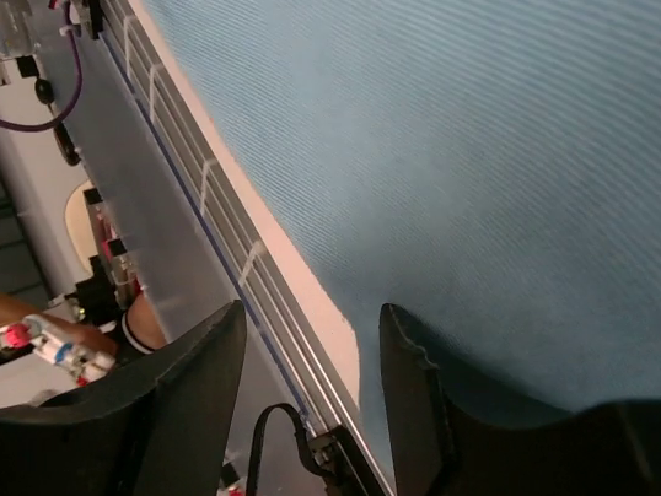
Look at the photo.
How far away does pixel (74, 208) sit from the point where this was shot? around 154.7 cm
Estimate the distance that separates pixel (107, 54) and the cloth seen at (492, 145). around 45.8 cm
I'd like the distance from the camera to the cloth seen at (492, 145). around 9.7 cm
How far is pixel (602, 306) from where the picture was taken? around 8.9 cm
